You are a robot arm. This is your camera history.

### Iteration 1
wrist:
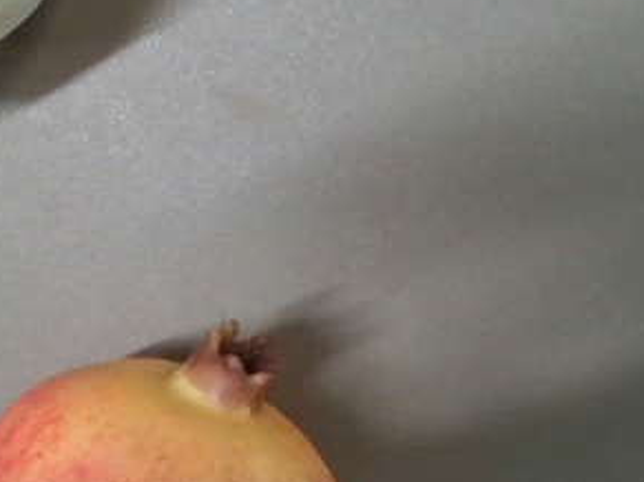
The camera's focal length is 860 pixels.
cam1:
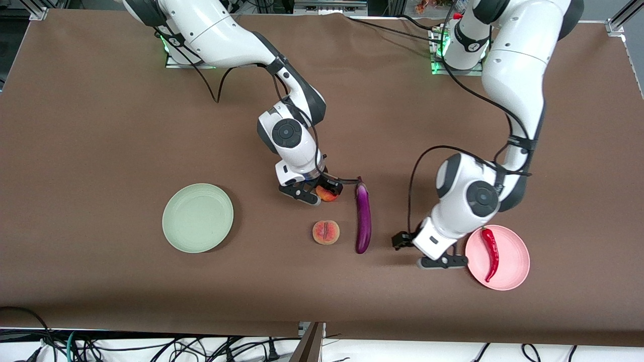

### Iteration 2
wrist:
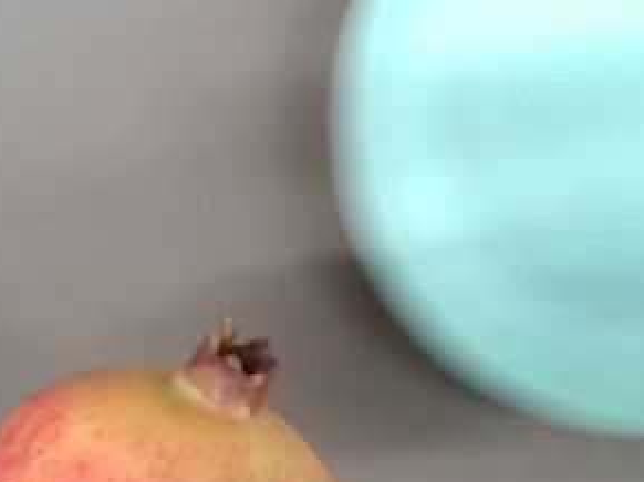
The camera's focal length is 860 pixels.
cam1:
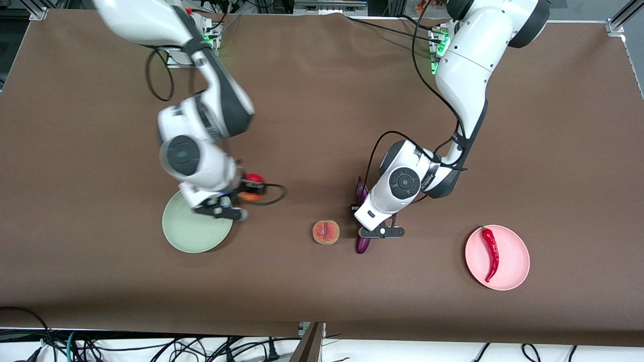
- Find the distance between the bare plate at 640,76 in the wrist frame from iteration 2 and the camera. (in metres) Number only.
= 0.303

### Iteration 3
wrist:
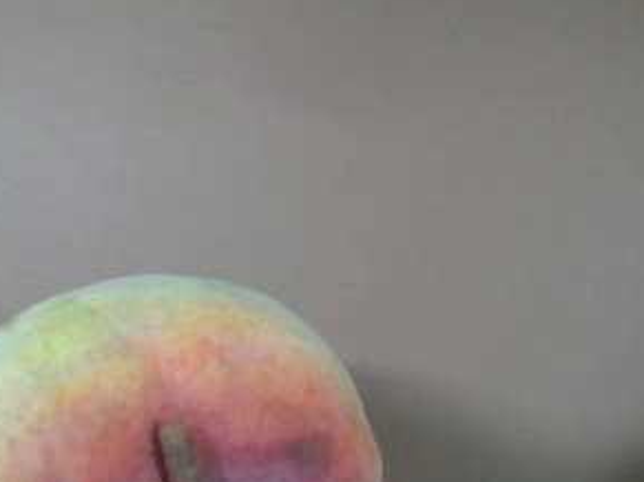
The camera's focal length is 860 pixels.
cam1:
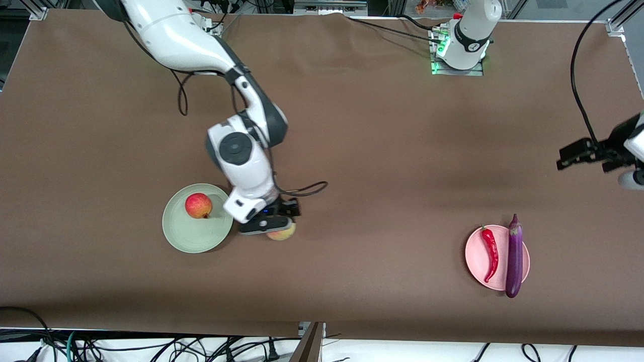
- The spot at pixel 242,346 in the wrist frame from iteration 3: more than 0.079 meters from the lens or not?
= yes
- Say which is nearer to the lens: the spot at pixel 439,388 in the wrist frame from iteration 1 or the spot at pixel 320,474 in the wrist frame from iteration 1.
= spot at pixel 320,474 in the wrist frame from iteration 1
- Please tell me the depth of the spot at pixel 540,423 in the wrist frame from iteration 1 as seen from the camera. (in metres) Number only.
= 0.187
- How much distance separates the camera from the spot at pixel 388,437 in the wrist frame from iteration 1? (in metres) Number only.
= 0.191
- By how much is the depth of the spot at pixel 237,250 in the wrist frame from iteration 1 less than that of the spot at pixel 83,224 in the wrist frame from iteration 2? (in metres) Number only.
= 0.120
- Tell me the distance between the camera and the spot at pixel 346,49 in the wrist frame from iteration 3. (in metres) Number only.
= 0.291
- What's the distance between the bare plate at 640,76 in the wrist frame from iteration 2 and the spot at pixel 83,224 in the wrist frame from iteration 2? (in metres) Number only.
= 0.200
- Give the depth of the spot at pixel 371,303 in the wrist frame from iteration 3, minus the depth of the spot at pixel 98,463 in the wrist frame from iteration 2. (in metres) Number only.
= 0.143
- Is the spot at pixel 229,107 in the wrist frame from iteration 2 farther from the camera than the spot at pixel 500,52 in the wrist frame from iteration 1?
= yes
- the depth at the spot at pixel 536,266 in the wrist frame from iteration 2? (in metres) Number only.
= 0.316
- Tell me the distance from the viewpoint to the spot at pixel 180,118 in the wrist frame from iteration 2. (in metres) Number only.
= 0.301
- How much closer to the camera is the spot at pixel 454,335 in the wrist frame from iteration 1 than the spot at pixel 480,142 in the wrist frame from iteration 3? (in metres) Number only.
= 0.105
